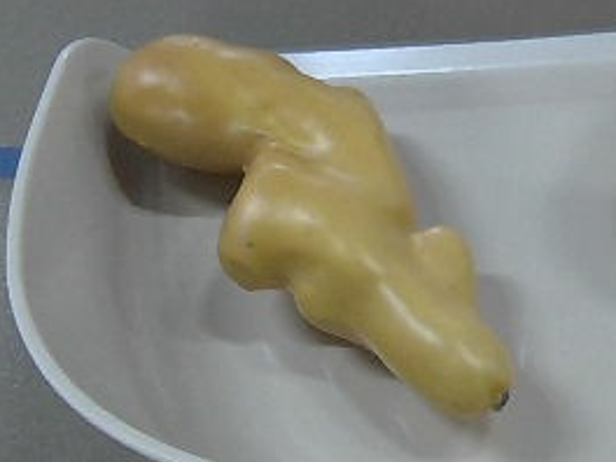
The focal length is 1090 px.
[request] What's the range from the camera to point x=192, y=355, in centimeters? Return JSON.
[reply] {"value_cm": 26}
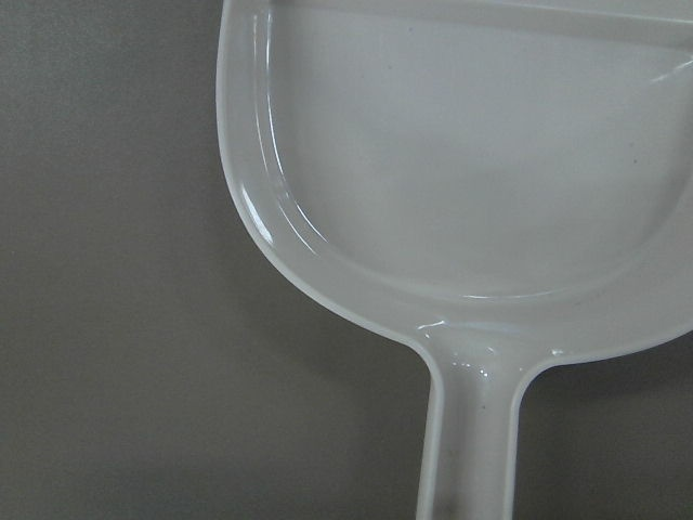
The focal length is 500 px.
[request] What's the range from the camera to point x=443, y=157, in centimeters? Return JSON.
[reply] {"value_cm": 23}
